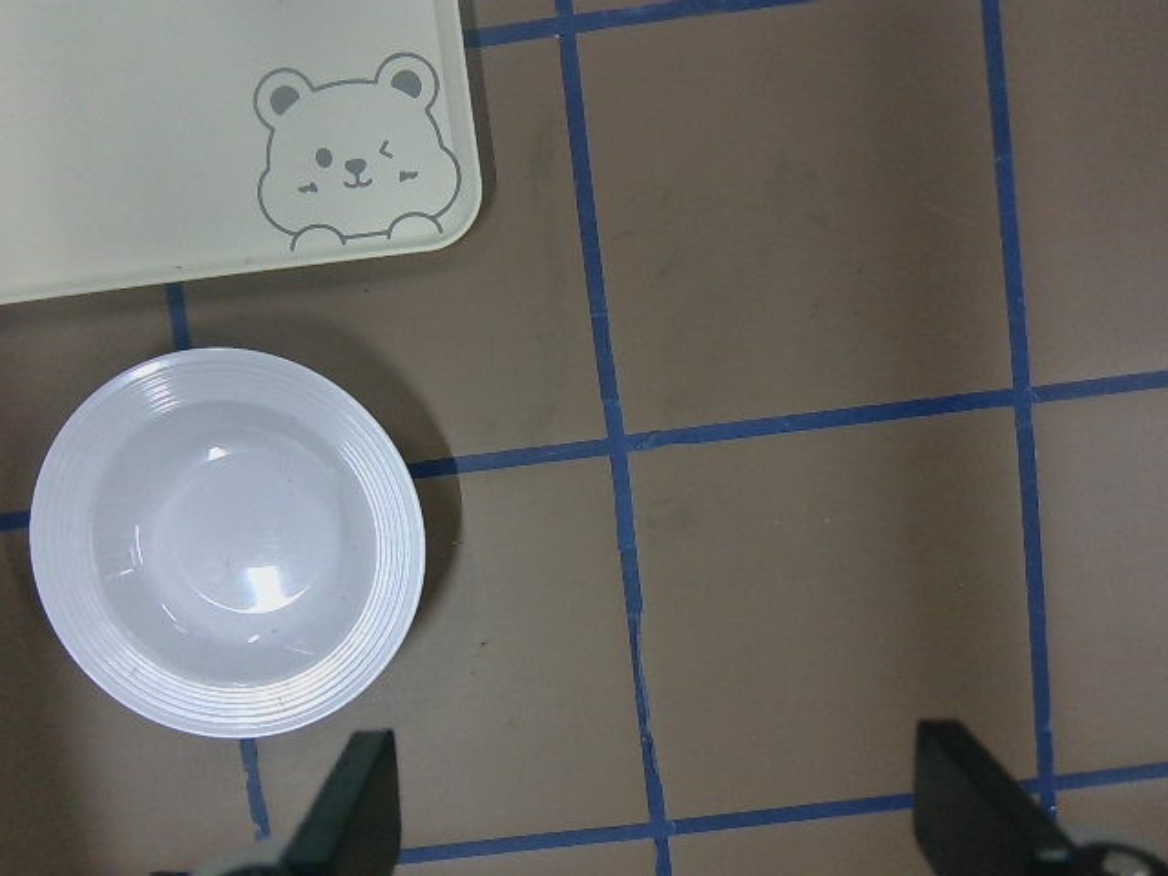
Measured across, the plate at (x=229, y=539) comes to 22 cm.
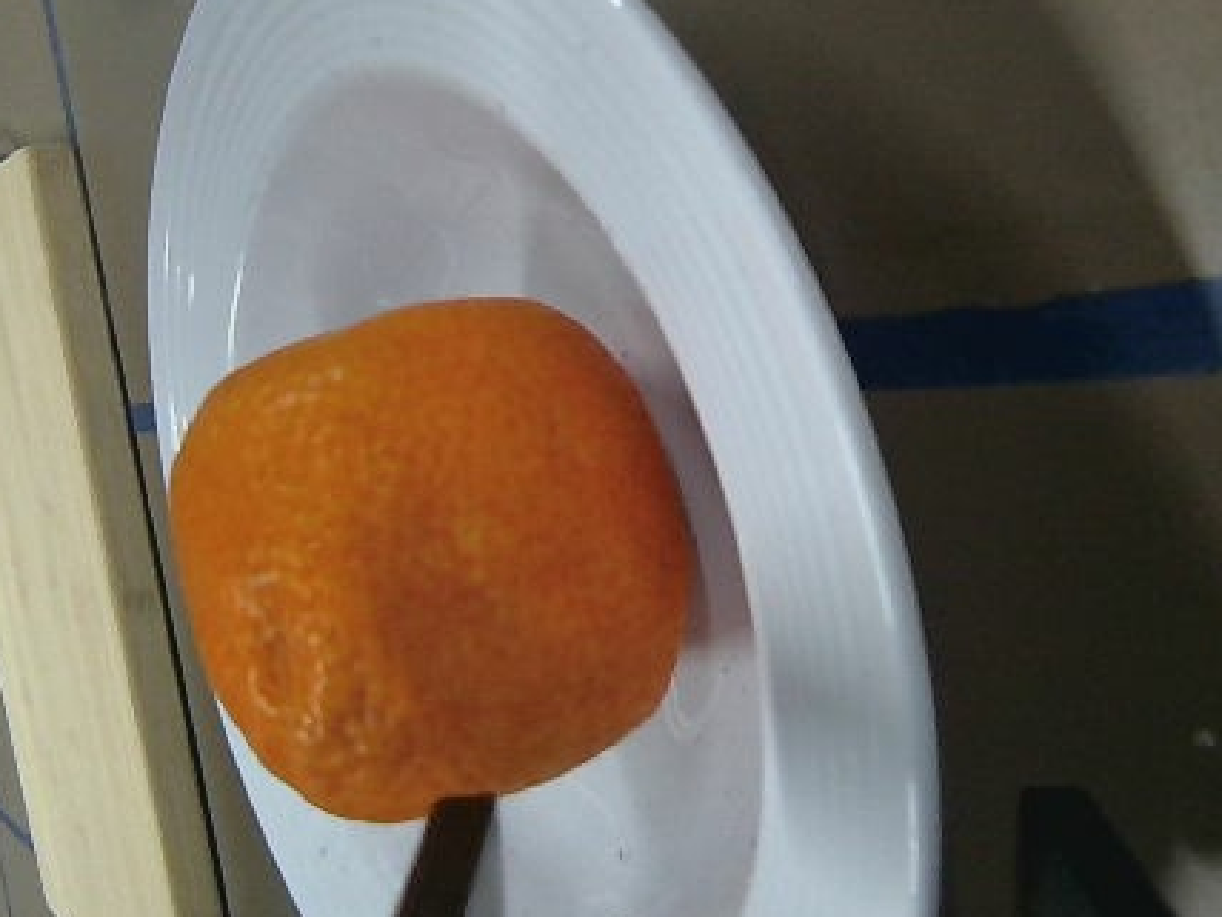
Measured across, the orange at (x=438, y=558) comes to 7 cm.
